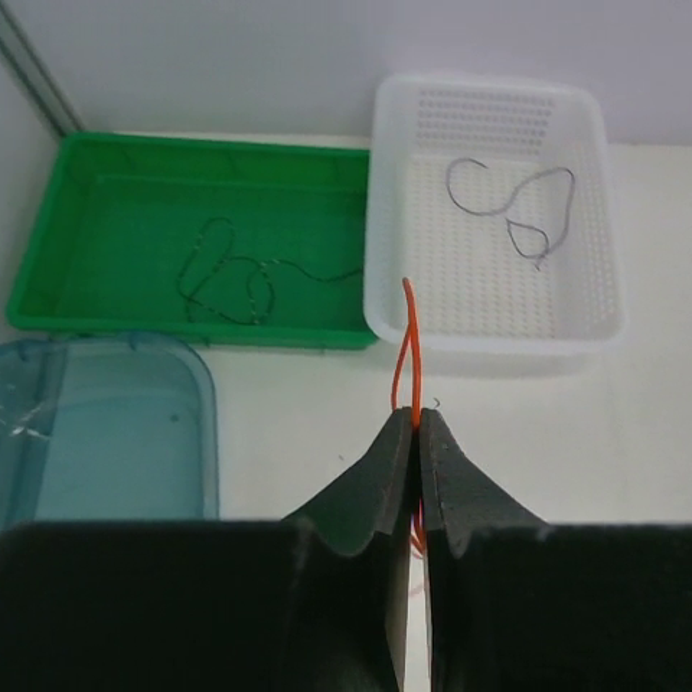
Find the distance between the white basket at pixel (488, 299) and the green tray at pixel (206, 241).
Approx. 342 millimeters
Check whether the width of the white basket is under 400 millimeters. (Y/N)
Y
